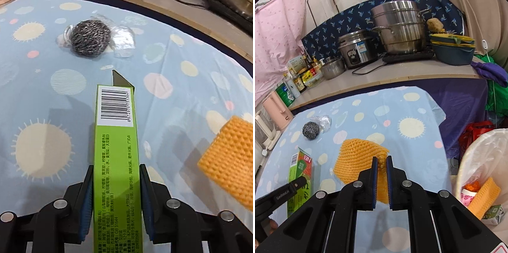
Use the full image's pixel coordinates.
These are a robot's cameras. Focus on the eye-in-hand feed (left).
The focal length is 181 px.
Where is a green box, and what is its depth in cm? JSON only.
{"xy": [117, 167], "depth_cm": 10.5}
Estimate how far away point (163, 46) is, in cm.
30.7
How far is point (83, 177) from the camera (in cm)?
16.8
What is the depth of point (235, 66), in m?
0.351
